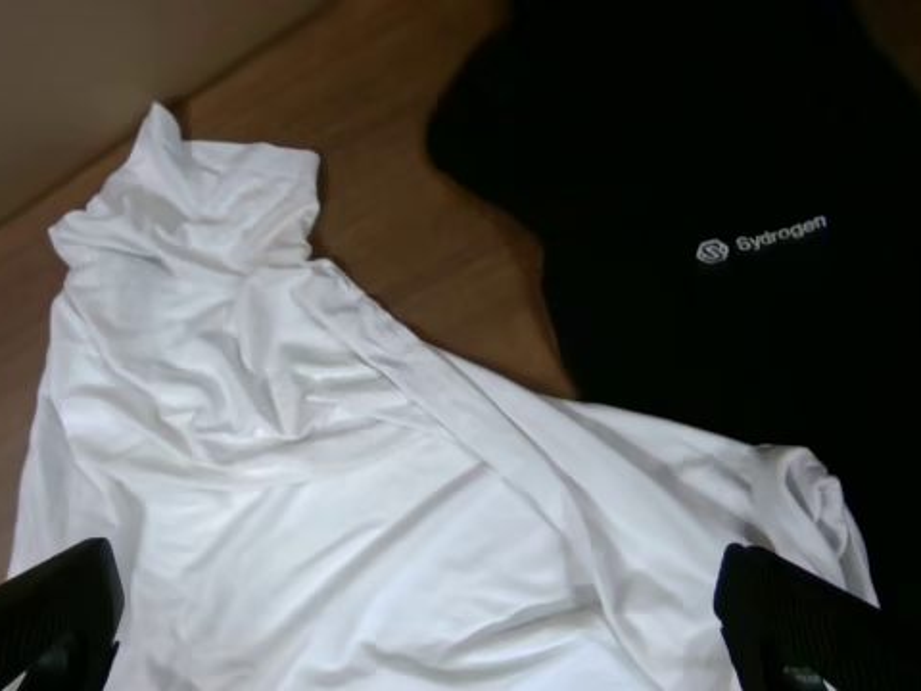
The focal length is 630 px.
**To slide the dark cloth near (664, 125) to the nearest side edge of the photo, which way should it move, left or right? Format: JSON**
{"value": "right"}

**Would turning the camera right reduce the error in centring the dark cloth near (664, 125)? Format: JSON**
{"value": "yes"}

